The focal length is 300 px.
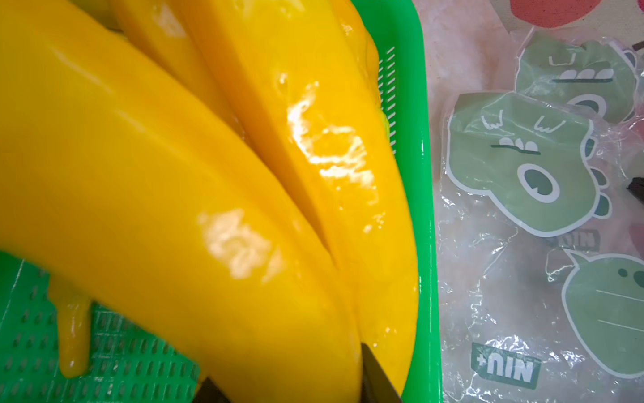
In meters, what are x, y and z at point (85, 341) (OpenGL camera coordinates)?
(-0.138, -0.076, -0.167)

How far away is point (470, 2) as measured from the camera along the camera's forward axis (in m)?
0.476

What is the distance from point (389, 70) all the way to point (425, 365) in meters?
0.189

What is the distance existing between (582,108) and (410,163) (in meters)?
0.330

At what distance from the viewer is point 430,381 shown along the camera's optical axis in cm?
16.5

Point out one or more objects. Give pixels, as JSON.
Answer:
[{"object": "banana", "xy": [104, 165]}]

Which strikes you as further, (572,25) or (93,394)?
(572,25)

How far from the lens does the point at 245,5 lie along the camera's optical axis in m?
0.059

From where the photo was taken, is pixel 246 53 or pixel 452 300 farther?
pixel 452 300

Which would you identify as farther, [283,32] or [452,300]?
[452,300]

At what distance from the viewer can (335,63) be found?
6.8cm

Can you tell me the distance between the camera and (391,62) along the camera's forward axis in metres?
0.237

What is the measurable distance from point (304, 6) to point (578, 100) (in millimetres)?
466

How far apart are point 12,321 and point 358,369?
0.205 meters

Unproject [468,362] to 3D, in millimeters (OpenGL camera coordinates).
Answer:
(137, -142, -305)

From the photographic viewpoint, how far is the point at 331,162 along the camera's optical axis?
0.236 feet

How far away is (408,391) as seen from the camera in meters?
0.167

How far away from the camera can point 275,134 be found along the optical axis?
2.59 inches
